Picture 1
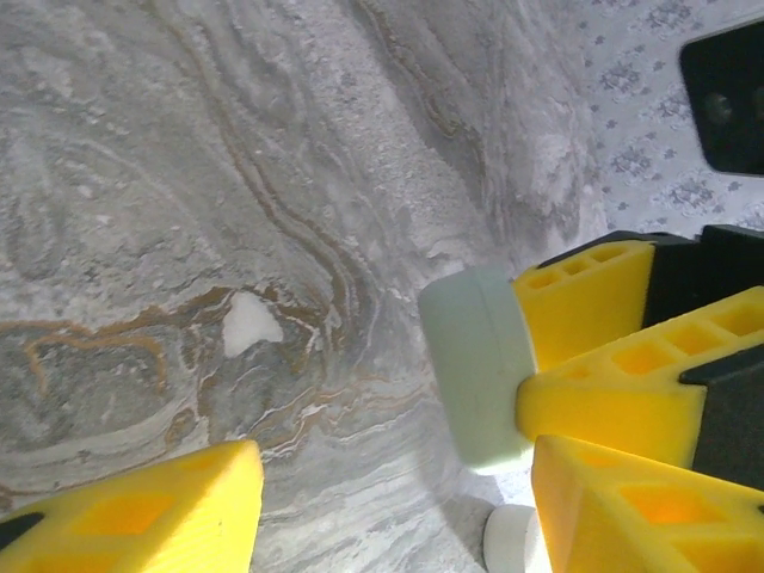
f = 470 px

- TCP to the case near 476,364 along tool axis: 26 mm.
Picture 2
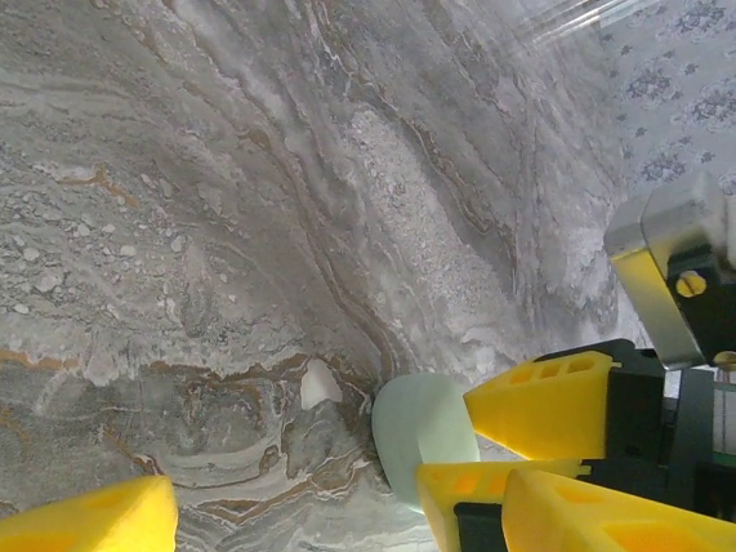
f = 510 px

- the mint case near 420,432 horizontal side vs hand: Right.
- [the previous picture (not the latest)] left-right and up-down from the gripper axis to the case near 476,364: 20 mm to the right, 5 mm up.
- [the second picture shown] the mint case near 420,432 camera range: 194 mm.
